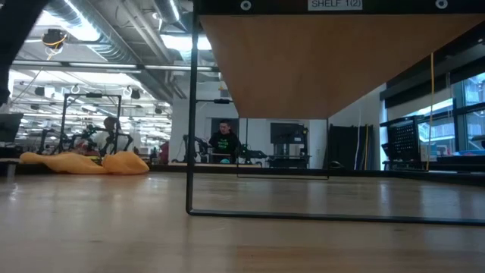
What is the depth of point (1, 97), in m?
0.41
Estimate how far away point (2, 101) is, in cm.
41.3
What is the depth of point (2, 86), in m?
0.40
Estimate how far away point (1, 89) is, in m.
0.40
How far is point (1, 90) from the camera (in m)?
0.40
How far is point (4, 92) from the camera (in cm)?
41.2
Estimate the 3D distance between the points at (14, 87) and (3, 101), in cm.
3.1
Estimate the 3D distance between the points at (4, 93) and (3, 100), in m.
0.01
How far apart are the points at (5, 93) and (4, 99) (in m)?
0.01
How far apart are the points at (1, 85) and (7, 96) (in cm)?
4.2
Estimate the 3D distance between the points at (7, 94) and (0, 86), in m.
0.04
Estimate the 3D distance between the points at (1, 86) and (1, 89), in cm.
1.0
